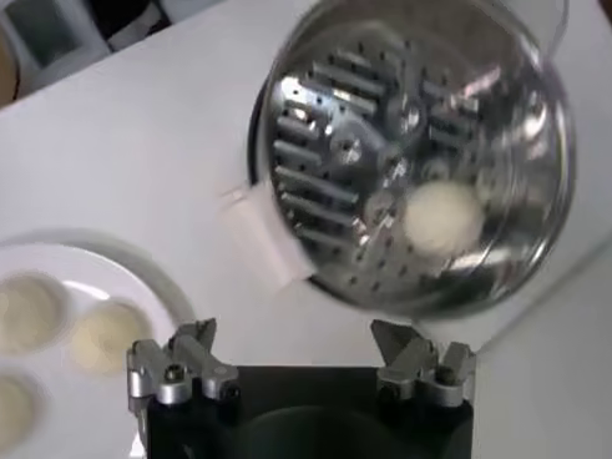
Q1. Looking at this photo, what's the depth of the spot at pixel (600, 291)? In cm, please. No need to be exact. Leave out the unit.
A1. 68

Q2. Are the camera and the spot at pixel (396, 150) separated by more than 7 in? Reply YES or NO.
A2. YES.

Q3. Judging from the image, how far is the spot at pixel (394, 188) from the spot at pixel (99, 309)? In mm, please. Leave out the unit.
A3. 358

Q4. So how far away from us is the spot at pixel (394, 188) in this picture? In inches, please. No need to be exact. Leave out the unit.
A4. 17

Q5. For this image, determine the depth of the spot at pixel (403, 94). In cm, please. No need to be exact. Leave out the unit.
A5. 43

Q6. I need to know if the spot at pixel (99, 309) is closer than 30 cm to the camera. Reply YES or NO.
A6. NO.

